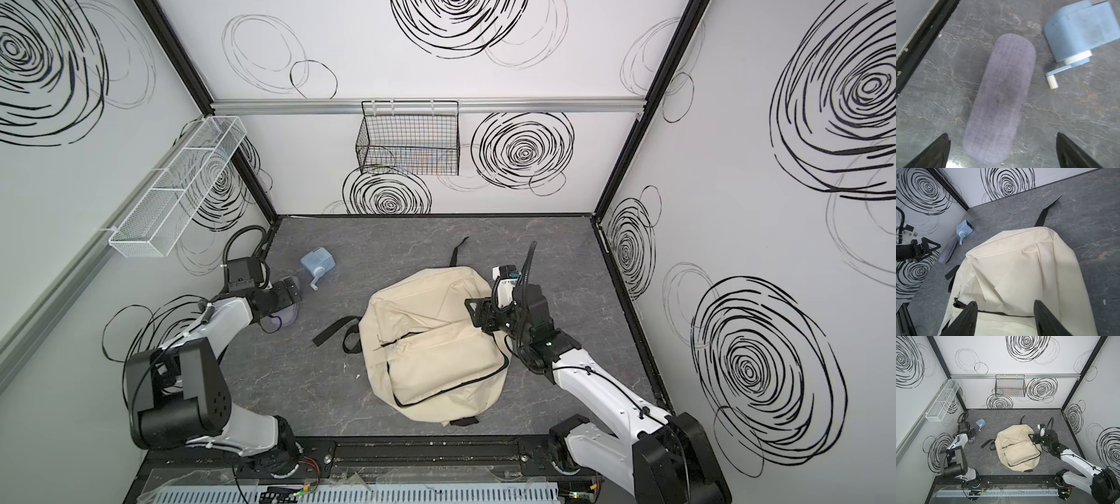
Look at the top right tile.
Operator: how far till the fingertips are even with the pencil case at (1000, 96)
Options: 0.025 m | 0.050 m | 0.101 m
Robot: 0.050 m
Operator: Looking at the image, how far left or right of the fingertips is the sharpener at (1083, 27)?
Options: right 0.103 m | left 0.103 m
Robot: right 0.103 m
Operator: Sideways adjustment for the pencil case at (1000, 96)?
Robot: left 0.004 m
Operator: Estimate the camera's range to the sharpener at (1083, 27).
Options: 0.147 m | 0.104 m | 0.206 m | 0.290 m
Robot: 0.147 m
